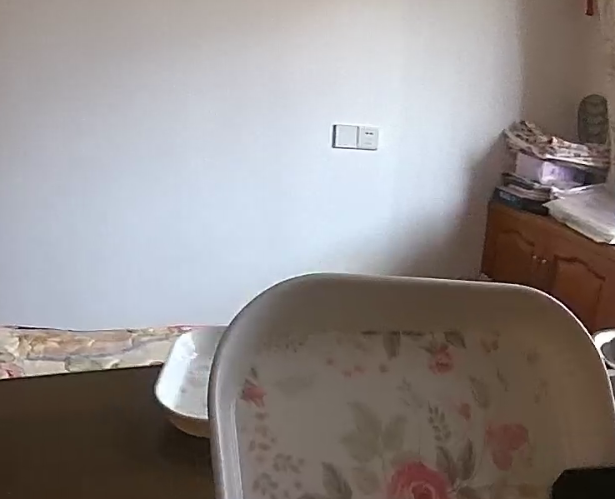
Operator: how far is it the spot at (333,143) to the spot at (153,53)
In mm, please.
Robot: 695
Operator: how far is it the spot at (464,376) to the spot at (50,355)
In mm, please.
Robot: 1235
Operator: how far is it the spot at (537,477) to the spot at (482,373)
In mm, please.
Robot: 41
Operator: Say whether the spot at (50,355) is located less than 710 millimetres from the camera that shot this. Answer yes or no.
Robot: No
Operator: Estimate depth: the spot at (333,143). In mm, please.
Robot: 2217
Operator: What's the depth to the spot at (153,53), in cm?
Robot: 199.9
